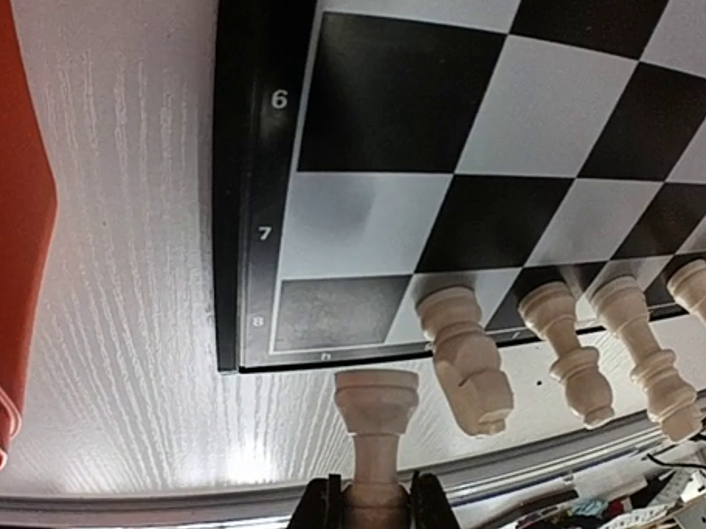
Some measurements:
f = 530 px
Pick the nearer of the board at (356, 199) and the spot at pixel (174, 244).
The board at (356, 199).
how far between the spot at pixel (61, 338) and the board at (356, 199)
0.106 meters.
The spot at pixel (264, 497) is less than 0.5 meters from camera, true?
Yes.
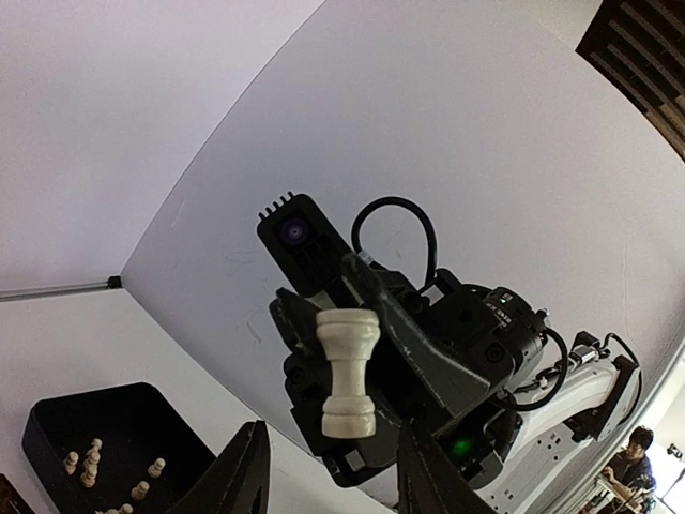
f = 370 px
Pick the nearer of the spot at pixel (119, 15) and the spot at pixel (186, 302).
The spot at pixel (119, 15).
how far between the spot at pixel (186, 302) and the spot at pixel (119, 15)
0.511 meters.
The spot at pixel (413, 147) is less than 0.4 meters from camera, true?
No.
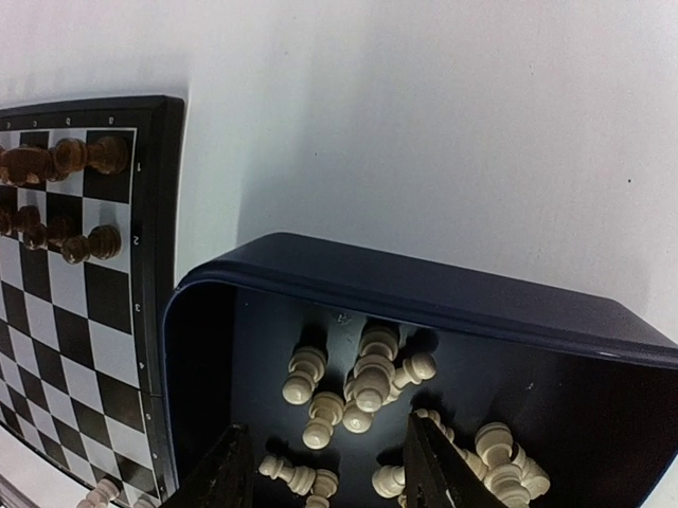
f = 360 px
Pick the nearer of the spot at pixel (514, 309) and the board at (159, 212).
The spot at pixel (514, 309).
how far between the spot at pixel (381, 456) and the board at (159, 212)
0.154 meters.
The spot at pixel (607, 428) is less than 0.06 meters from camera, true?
No.
